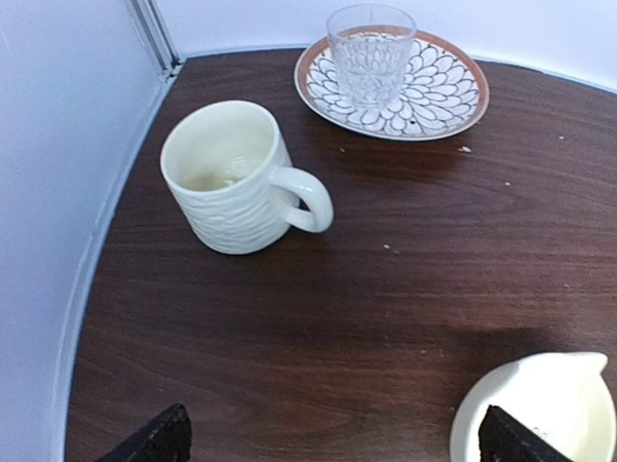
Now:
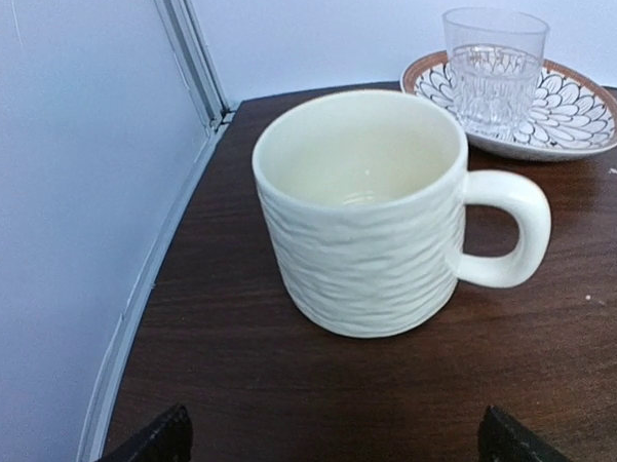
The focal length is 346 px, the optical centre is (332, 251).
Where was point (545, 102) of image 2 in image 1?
[431, 79]
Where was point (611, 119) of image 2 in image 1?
[475, 104]
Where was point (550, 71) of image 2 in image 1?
[445, 51]
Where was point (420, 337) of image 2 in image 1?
[262, 256]
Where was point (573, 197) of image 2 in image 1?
[410, 169]
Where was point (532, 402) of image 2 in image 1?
[320, 307]
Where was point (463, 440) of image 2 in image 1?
[273, 321]
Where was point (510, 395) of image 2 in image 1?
[307, 299]
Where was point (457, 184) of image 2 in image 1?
[262, 176]
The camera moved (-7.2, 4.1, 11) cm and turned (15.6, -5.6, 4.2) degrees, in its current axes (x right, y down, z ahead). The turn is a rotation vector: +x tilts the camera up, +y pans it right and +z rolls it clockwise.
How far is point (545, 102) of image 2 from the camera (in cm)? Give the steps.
Same point in image 1: (431, 79)
Lens distortion: too large to triangulate
Depth ≈ 27.8 cm
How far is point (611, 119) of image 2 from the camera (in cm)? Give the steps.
Same point in image 1: (475, 104)
Lens distortion: too large to triangulate
Depth ≈ 21.8 cm
